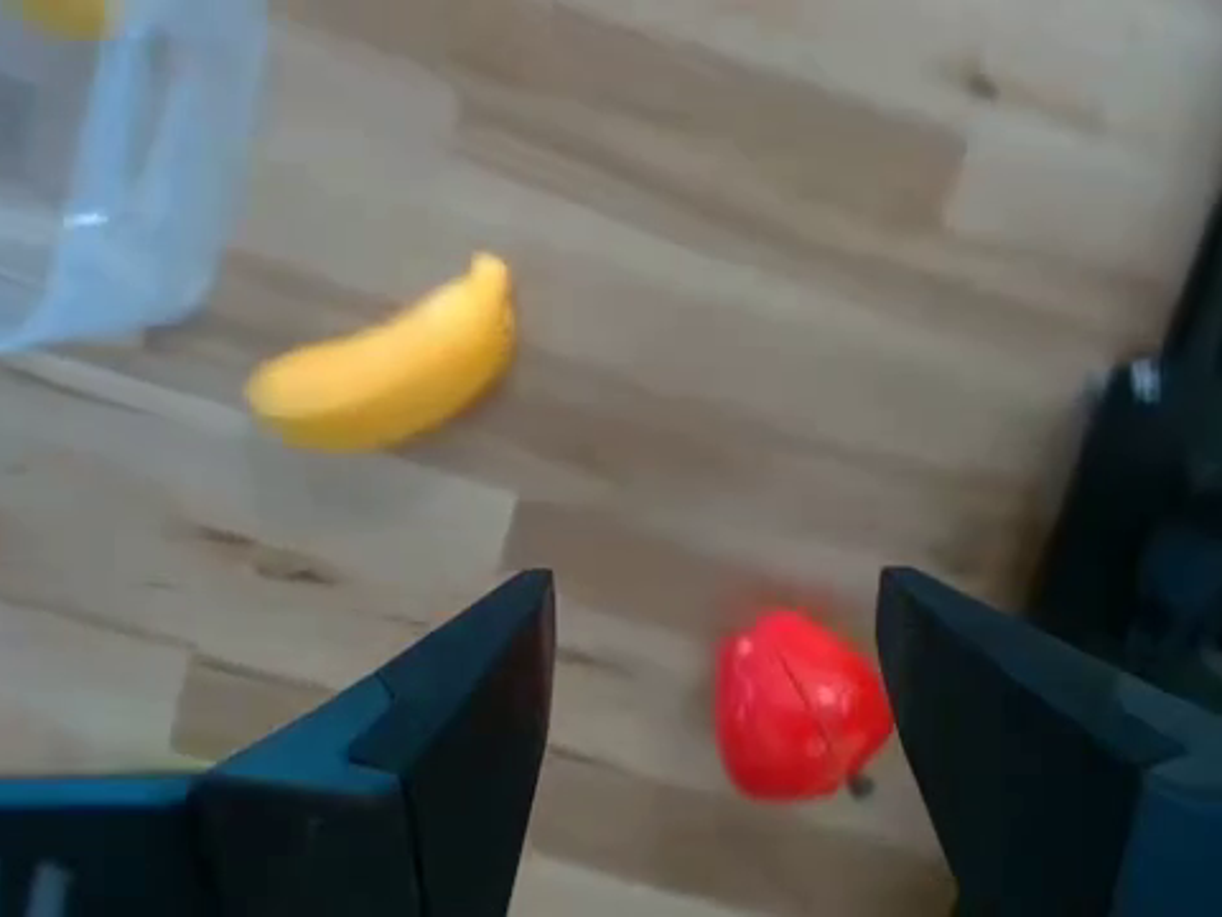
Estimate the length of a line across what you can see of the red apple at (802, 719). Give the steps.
Real span ~ 5.7 cm
Edge pixels: (793, 609), (810, 797)
Apparent span = sqrt((810 - 793)**2 + (797 - 609)**2) = 189 px
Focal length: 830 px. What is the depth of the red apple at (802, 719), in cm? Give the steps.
Depth = focal length * real span / apparent span = 830 * 5.7 / 189 = 25.0 cm
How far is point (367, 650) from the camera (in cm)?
30.1
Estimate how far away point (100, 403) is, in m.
0.291
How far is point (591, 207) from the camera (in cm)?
28.2
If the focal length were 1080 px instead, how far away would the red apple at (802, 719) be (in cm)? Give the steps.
Depth = focal length * real span / apparent span = 1080 * 5.7 / 189 = 32.6 cm
